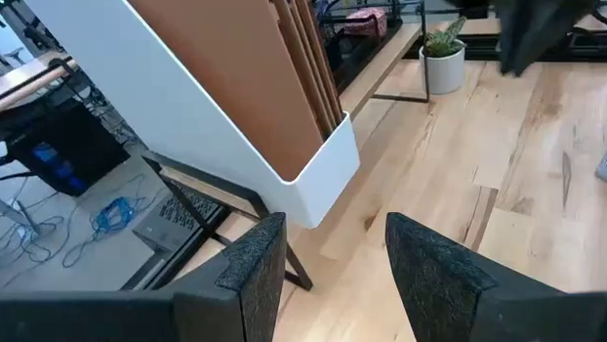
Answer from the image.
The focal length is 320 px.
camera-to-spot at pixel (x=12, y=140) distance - 190.9 cm
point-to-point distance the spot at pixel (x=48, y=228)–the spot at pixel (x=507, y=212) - 251.3 cm
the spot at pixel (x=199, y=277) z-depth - 6.3 cm
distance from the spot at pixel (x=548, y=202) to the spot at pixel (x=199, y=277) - 44.6 cm
